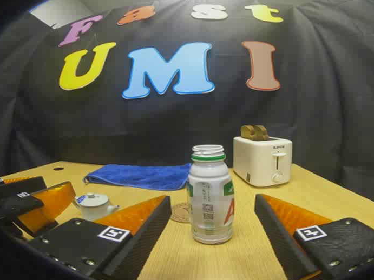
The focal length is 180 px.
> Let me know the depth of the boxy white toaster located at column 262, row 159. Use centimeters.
41.1 cm
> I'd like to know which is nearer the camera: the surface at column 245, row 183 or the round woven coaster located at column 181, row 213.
the round woven coaster located at column 181, row 213
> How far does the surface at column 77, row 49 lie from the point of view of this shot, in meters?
0.732 m
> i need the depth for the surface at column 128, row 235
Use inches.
3.2 in
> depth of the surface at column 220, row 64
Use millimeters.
630 mm
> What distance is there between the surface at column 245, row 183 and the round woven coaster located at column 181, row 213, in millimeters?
238 mm
